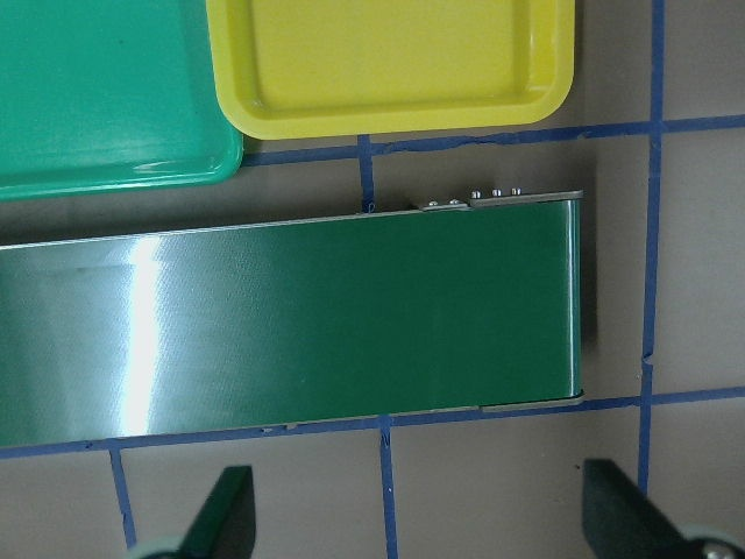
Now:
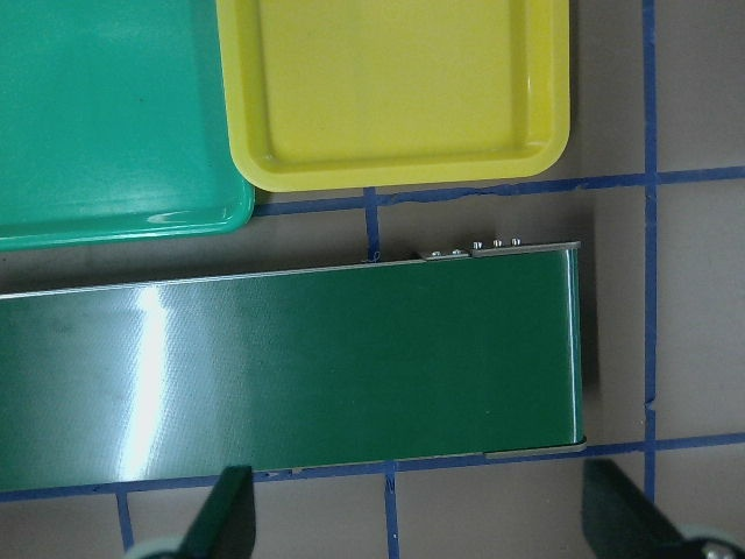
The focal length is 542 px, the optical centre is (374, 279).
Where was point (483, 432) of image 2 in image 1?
[480, 386]
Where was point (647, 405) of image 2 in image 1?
[645, 360]
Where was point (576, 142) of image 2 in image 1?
[580, 89]
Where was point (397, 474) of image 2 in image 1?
[392, 429]
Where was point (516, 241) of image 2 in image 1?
[516, 191]
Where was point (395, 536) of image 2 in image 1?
[390, 490]
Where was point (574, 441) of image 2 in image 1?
[571, 395]
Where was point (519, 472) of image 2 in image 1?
[515, 426]
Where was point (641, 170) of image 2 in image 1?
[647, 118]
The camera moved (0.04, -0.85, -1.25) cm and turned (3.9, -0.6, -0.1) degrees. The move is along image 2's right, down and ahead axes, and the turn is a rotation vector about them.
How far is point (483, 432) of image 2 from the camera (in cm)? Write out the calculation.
Match in image 1: (480, 386)
Lens distortion: small
With the camera's turn undone = (480, 386) rotated by (-3.9, 0.6, 0.1) degrees = (487, 425)
Shift in y = 425 - 432 = -7 px, too small to triangulate
Depth ~ 41.1 cm
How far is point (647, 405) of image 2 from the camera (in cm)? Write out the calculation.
Match in image 1: (645, 360)
Lens distortion: small
With the camera's turn undone = (645, 360) rotated by (-3.9, 0.6, 0.1) degrees = (655, 399)
Shift in x = 655 - 647 = 8 px, too small to triangulate
Depth ~ 48.7 cm
